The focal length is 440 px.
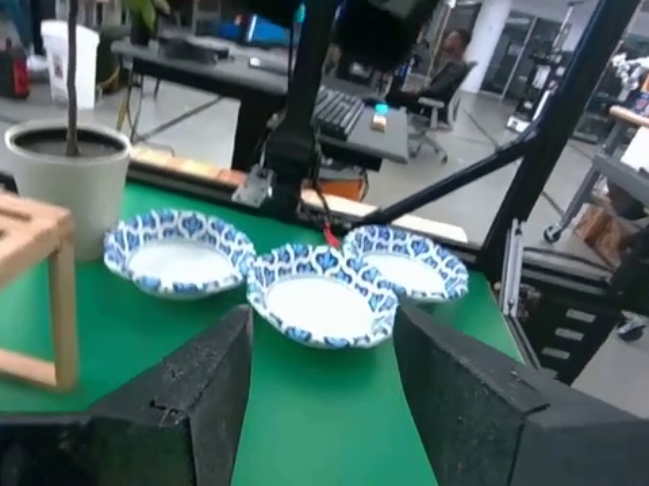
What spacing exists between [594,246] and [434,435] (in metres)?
3.839

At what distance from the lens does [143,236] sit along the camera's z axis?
0.556 m

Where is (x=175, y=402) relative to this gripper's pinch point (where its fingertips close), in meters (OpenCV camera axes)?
(-0.021, 0.002, -0.051)

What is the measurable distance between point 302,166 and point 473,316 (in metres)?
0.336

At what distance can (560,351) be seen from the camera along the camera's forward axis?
806 mm

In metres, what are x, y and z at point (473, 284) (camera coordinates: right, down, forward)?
(0.235, 0.066, 0.719)

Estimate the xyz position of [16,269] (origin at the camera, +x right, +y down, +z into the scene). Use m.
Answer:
(-0.185, 0.016, 0.246)

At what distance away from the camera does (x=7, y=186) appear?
584 mm

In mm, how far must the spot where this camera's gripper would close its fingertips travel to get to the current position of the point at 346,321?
423

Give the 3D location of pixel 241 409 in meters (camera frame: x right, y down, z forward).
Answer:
(-0.018, 0.035, 0.090)

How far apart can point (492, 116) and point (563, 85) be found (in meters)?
4.978

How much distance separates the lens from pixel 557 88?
638mm

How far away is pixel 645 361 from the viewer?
2330mm

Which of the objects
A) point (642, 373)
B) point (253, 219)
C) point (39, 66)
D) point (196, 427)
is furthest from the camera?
point (39, 66)

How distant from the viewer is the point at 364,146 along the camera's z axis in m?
1.084

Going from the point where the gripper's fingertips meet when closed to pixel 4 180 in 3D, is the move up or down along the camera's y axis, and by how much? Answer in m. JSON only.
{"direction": "up", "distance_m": 0.111}

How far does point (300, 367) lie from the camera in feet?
1.491

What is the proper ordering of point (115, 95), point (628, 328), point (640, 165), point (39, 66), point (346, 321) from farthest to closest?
1. point (115, 95)
2. point (39, 66)
3. point (640, 165)
4. point (628, 328)
5. point (346, 321)

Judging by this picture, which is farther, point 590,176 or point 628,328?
point 590,176

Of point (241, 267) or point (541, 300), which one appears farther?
point (541, 300)

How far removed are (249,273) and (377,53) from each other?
0.331m

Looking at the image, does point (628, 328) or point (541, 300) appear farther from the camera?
point (628, 328)

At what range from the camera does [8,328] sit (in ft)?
1.292

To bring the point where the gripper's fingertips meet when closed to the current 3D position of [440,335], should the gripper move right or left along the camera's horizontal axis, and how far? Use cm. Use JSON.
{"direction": "right", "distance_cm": 2.2}

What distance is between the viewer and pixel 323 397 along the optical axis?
0.428m

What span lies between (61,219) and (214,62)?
37.85 inches

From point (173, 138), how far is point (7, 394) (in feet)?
10.527
